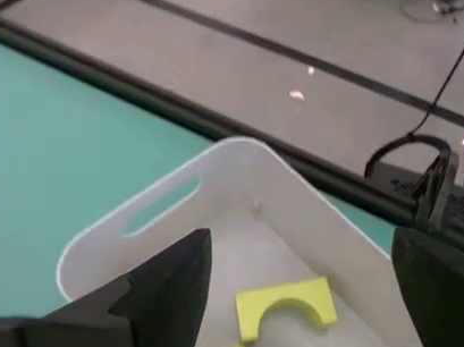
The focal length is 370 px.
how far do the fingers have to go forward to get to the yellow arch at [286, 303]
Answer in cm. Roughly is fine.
10
